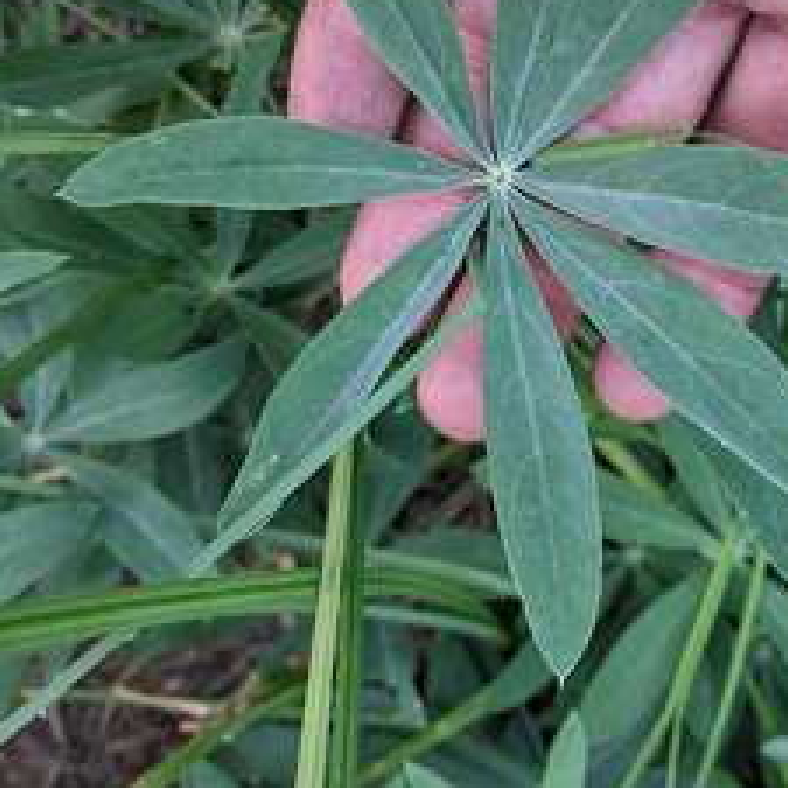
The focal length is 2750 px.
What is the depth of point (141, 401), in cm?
53.5
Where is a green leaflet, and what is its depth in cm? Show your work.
Location: (537, 453)
Edges: (499, 201), (572, 670)
Size in the image = √((572 − 499)² + (670 − 201)²) = 475 px
Physical size ≈ 7.3 cm
Distance = focal length × physical size / size in the image = 2750 × 7.3 / 475 = 42.3 cm
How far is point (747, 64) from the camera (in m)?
0.487
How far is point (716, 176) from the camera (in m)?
0.419
